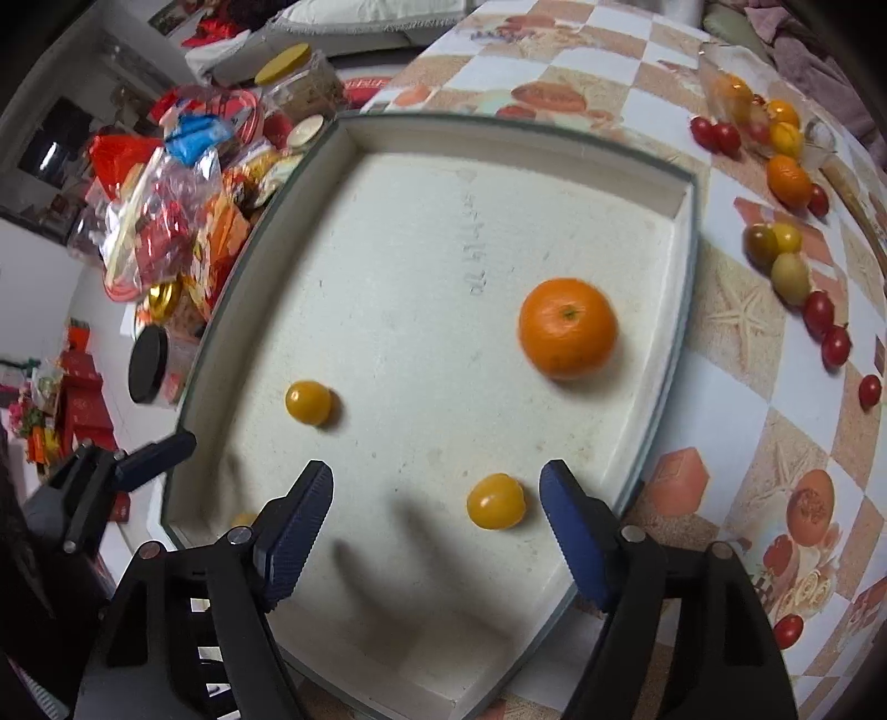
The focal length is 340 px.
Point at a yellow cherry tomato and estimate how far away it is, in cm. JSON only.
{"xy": [309, 401], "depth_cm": 14.9}
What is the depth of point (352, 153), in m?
0.19
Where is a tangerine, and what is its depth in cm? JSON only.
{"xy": [568, 328], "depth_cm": 10.8}
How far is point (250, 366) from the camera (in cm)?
18.5
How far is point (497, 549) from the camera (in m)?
0.13
